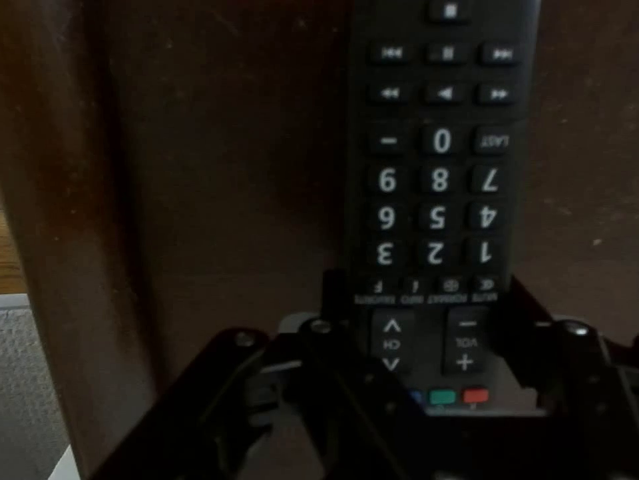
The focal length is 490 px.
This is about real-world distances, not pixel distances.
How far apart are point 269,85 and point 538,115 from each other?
3.95 inches

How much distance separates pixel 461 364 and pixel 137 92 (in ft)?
0.48

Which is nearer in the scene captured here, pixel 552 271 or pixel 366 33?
pixel 366 33

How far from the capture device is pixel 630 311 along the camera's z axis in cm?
21.1

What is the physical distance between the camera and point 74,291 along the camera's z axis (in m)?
0.18

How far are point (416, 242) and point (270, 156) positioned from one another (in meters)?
0.07

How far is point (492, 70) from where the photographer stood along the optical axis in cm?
13.1

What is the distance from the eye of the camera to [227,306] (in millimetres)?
212

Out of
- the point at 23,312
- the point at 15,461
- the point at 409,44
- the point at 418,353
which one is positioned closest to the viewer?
the point at 409,44

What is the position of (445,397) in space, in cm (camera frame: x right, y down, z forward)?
(3.9, 4.9, 15.1)

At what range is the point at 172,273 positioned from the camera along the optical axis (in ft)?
0.68

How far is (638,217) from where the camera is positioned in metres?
0.20

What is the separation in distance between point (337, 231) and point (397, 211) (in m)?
0.06

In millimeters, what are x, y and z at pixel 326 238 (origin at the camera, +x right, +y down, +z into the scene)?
(3, -1, 200)

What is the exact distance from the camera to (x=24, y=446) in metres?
1.10

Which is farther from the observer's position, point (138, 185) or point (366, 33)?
point (138, 185)

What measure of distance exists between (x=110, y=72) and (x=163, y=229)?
2.42 inches

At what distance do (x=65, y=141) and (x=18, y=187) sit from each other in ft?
0.07

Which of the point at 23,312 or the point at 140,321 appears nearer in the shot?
the point at 140,321

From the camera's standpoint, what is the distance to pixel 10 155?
0.521 feet

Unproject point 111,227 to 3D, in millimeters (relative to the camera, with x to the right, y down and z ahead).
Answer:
(-79, -5, 187)

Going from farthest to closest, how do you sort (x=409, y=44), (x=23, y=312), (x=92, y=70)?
(x=23, y=312) → (x=92, y=70) → (x=409, y=44)

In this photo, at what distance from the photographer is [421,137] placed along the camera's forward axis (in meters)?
0.13
